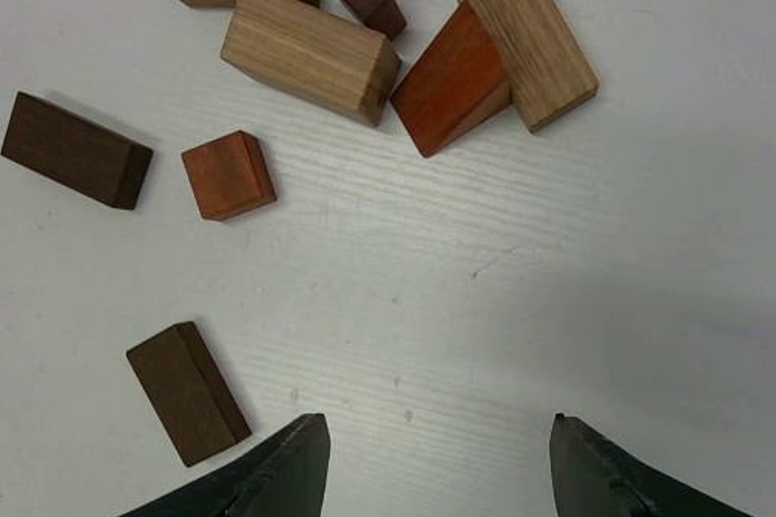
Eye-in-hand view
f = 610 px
For the wedge at column 452, row 88 and the dark cuboid at column 187, row 394, the object closer to the fingertips of the gripper is the wedge.
The sideways direction that takes the gripper toward the red cube at column 229, row 175 is left.
Relative to the gripper, the tan cuboid at column 310, row 54 is on the left.
Vertical direction of the tan cuboid at column 310, row 54 from the dark cuboid at column 187, row 394 in the frame: up
The way the red cube at column 229, row 175 must go, vertically in the frame, to land at the wedge at column 452, row 88 is up.
